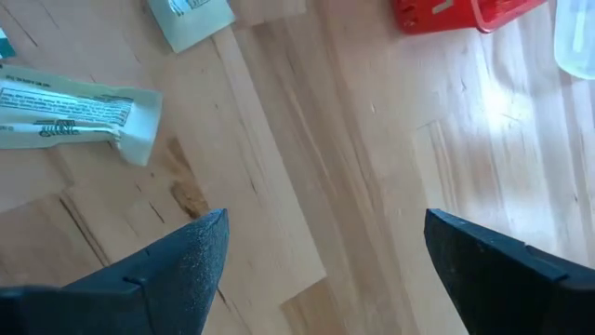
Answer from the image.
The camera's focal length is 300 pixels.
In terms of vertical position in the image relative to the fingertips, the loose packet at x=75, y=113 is further up.
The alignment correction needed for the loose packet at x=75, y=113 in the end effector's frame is 10.1 cm to the left and 3.4 cm up.
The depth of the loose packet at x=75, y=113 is 12.0 cm.
